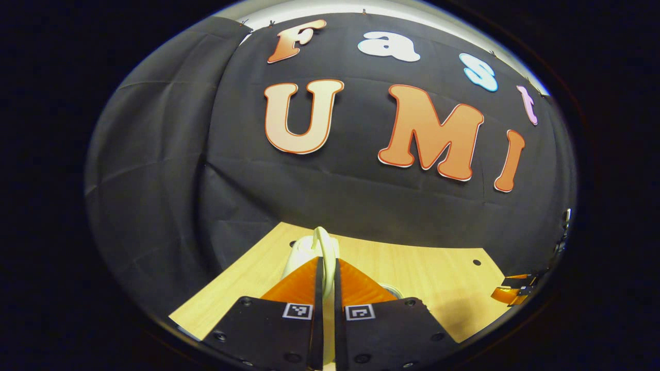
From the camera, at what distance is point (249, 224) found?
773mm

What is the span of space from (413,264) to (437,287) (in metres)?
0.171

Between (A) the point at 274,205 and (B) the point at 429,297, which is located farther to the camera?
(A) the point at 274,205

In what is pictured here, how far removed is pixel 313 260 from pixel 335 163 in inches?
18.93

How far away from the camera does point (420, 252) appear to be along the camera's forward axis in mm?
622

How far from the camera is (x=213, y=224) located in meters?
0.726

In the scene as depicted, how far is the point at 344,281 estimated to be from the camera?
0.343 feet

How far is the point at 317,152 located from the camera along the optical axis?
22.87 inches

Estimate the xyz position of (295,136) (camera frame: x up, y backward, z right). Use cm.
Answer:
(21.9, -57.0, -12.4)

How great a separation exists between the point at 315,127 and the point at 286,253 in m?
0.543

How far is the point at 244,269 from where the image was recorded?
44.2 centimetres

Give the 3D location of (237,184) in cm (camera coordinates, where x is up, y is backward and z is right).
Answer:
(2.3, -71.9, -45.0)

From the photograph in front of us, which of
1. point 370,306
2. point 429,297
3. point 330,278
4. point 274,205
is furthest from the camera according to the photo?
point 274,205

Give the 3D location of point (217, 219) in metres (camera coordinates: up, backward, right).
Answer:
(-0.186, -0.728, -0.604)

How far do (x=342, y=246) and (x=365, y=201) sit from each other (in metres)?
0.244

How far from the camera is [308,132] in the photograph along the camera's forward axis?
1.815 ft

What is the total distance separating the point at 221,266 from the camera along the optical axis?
77.4 centimetres

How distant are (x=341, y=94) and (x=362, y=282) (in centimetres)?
57.6

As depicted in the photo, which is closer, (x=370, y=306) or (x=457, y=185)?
(x=370, y=306)

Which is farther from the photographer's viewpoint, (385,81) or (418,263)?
(418,263)

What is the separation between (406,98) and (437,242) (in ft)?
2.269

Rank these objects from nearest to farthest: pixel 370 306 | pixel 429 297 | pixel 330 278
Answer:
pixel 370 306, pixel 330 278, pixel 429 297

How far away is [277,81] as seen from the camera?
0.492 meters
